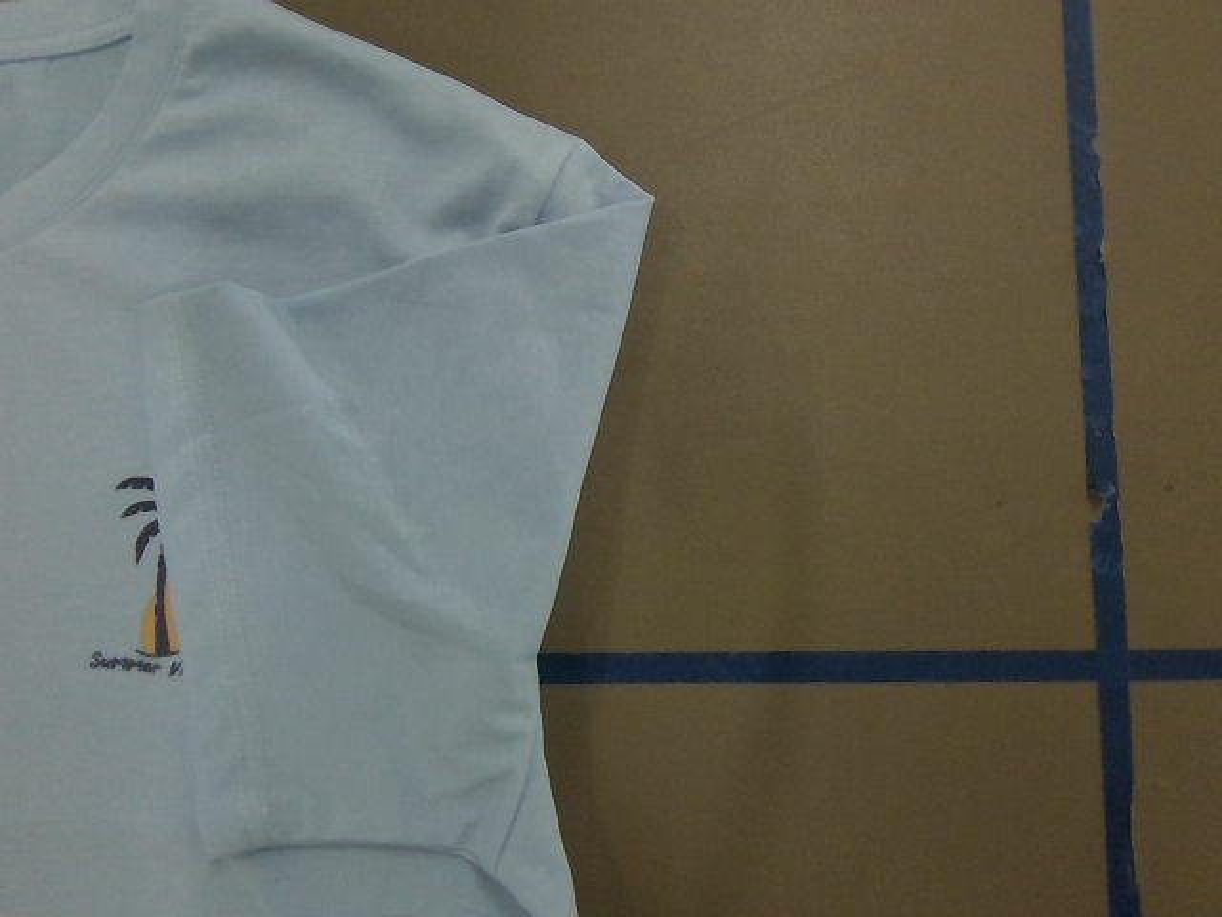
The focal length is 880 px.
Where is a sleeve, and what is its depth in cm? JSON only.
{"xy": [371, 440], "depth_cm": 28.6}
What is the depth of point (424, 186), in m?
0.30
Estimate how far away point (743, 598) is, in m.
0.28
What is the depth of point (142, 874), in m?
0.27
